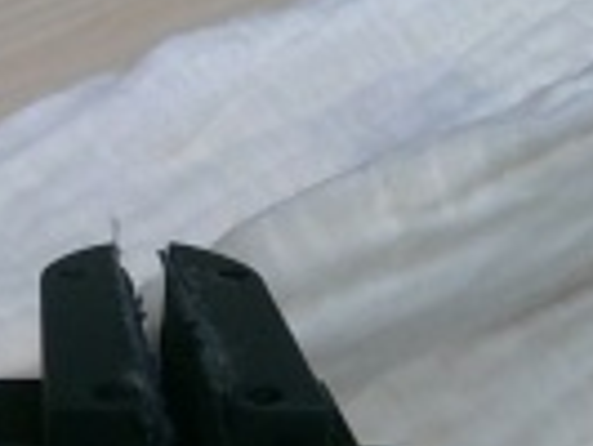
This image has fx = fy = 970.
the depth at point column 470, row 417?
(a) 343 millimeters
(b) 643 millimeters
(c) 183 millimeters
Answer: (c)
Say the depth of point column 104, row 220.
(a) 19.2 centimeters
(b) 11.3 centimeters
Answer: (a)
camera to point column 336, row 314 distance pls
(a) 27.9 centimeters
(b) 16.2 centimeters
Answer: (b)
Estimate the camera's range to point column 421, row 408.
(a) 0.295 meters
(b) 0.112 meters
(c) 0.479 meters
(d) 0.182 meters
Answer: (d)
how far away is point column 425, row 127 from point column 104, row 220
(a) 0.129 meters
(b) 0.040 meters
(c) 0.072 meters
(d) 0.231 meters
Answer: (c)
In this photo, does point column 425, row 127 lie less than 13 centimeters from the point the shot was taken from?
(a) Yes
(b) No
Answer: (b)
